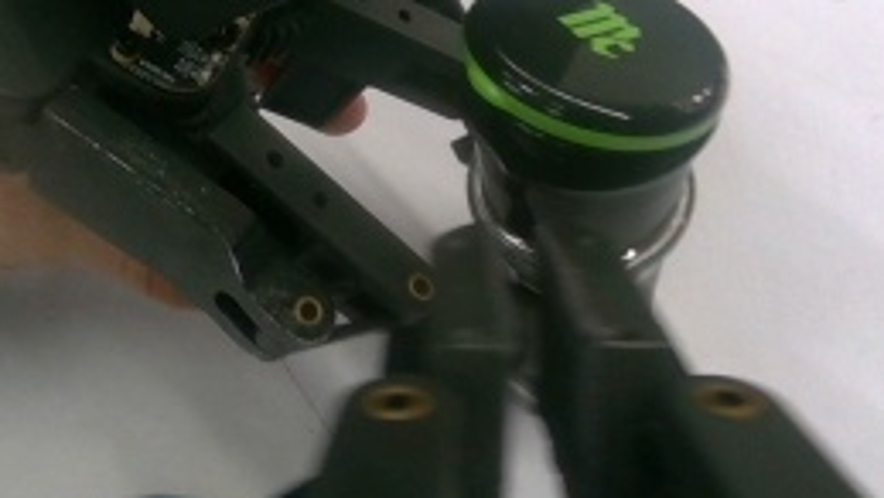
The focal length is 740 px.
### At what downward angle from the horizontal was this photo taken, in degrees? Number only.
59

